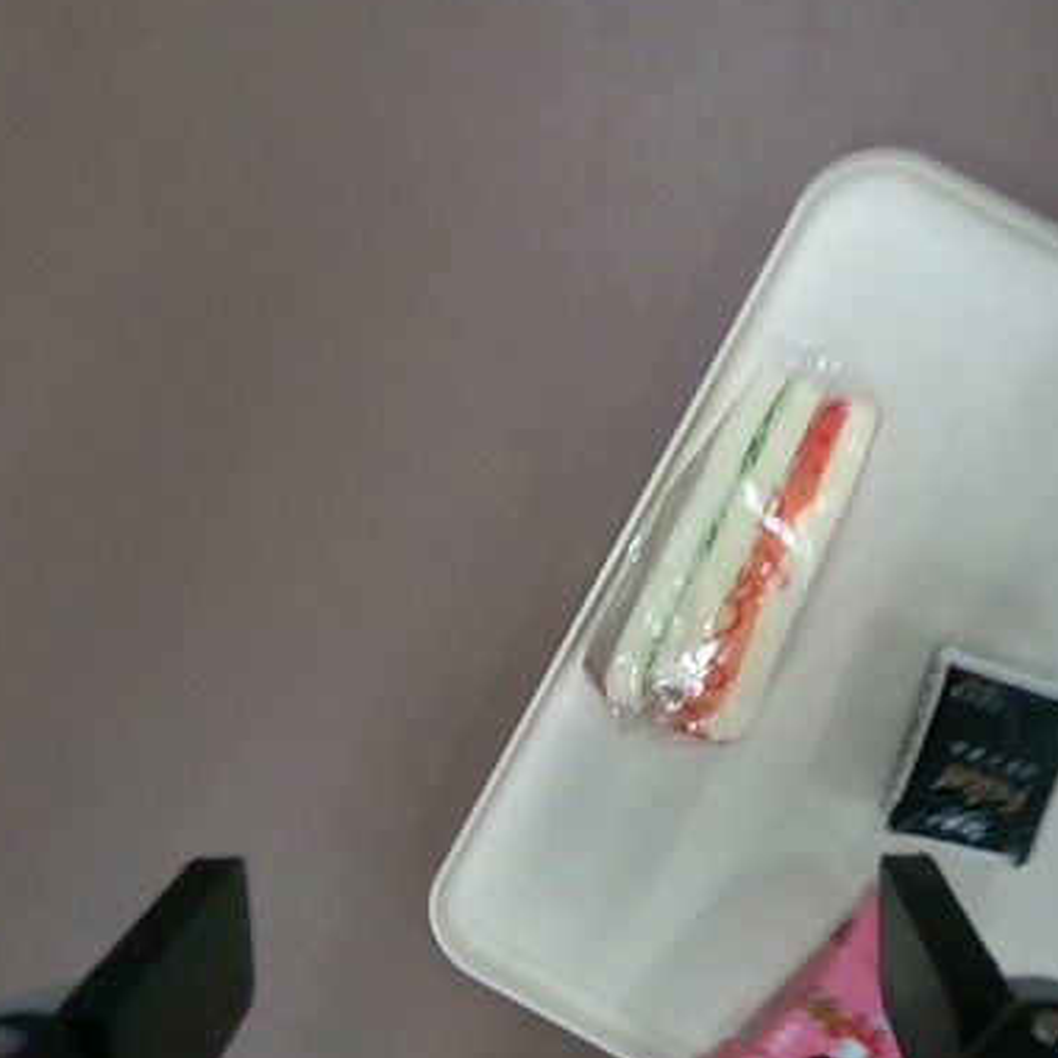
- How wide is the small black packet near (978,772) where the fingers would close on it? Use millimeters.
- ~55 millimeters
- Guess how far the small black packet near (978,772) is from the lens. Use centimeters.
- ~39.3 centimeters
